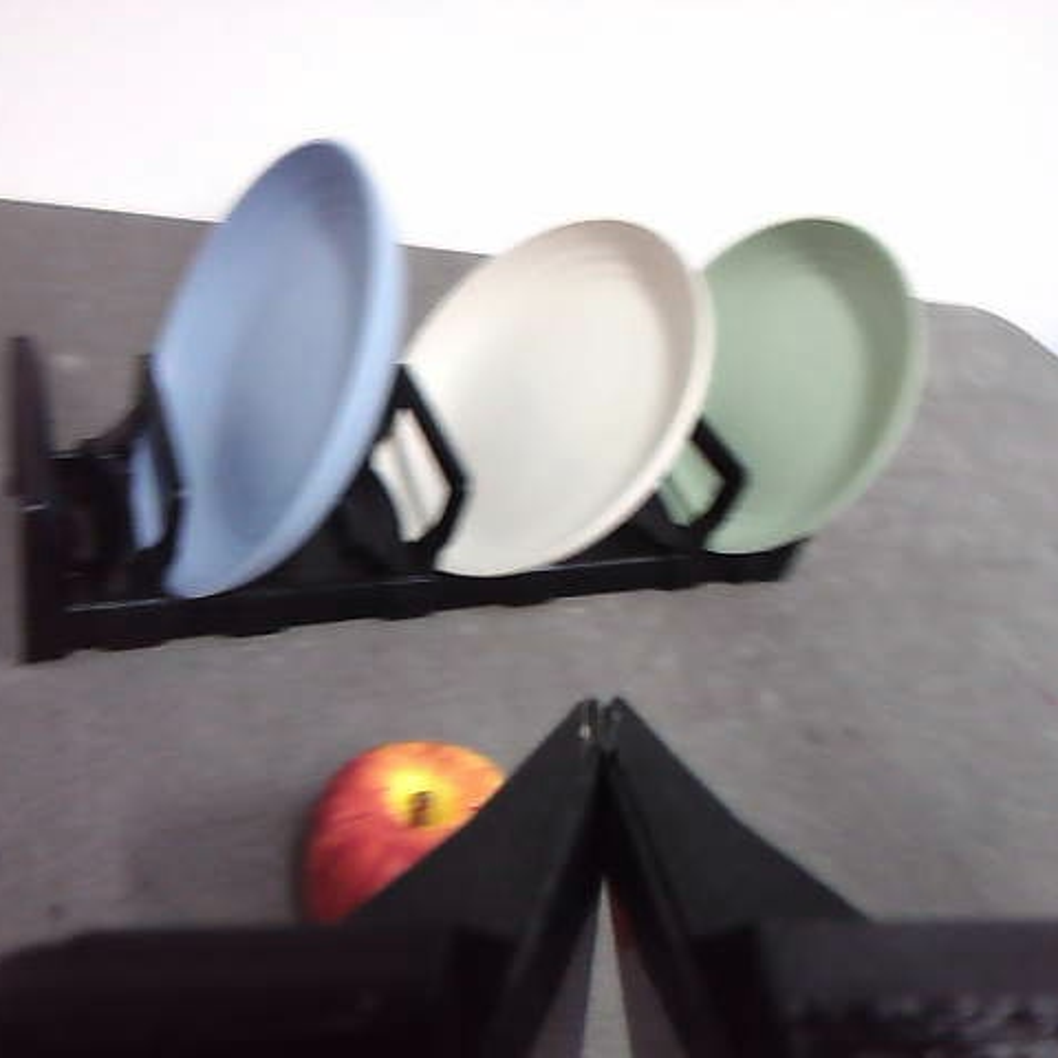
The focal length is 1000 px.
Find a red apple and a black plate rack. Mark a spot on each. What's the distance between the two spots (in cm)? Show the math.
Red apple: at (400, 799), depth ≈ 33.2 cm
Black plate rack: at (91, 585), depth ≈ 41.8 cm
Gap across the image ≈ 16.0 cm
Depth gap = 41.8 − 33.2 = 8.6 cm
Distance = √(gap across the image² + depth gap²) = √(16.0² + 8.6²) = 18.2 cm
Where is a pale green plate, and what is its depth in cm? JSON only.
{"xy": [821, 364], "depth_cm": 57.9}
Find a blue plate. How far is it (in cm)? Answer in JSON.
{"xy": [278, 342], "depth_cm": 46.7}
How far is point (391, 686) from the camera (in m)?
0.452
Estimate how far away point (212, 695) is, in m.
0.417
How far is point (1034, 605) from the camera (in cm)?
68.1
